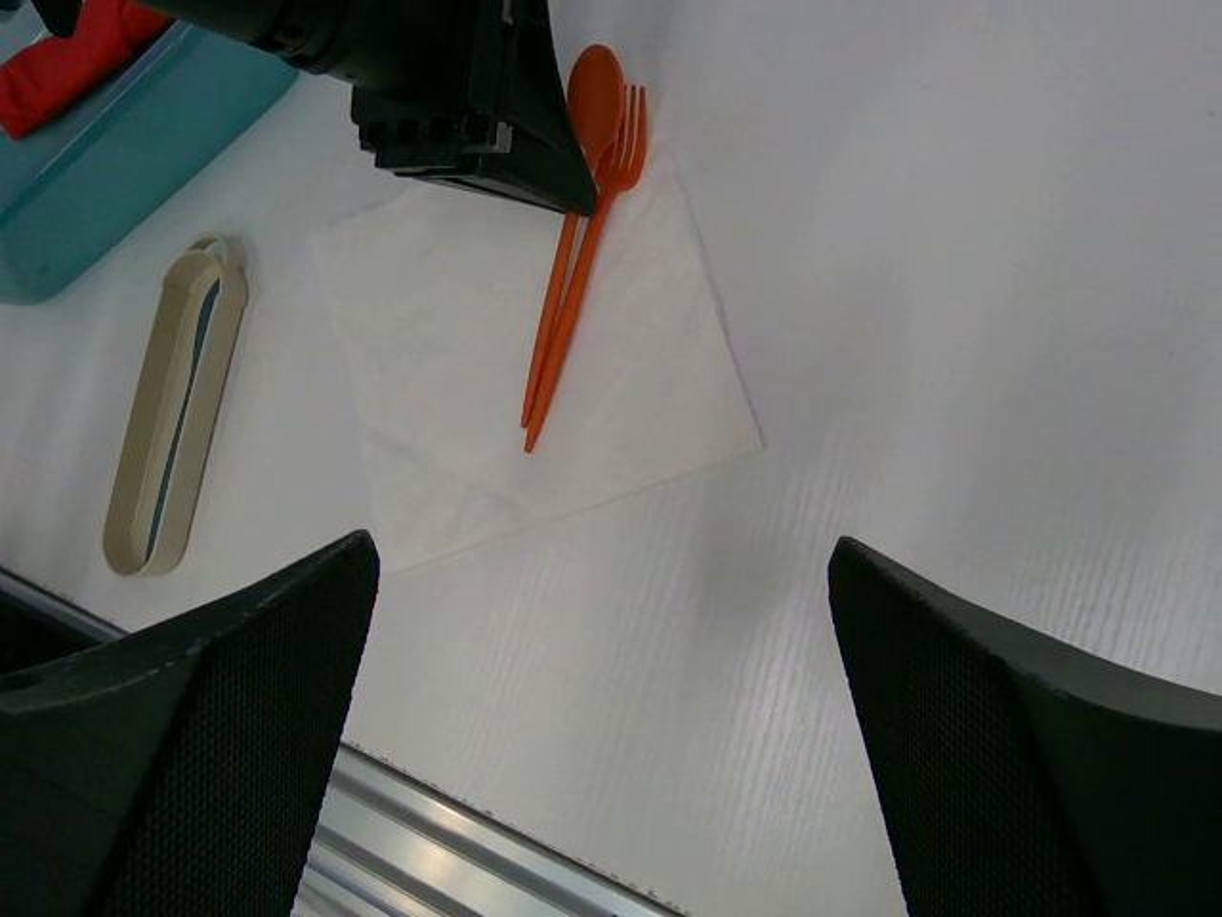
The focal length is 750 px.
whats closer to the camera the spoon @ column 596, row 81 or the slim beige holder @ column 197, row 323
spoon
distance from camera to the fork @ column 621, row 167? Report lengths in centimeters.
35.1
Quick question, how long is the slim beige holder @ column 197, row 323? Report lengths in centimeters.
20.7
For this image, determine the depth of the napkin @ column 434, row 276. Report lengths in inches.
15.4
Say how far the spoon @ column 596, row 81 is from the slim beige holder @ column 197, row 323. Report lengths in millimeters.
282
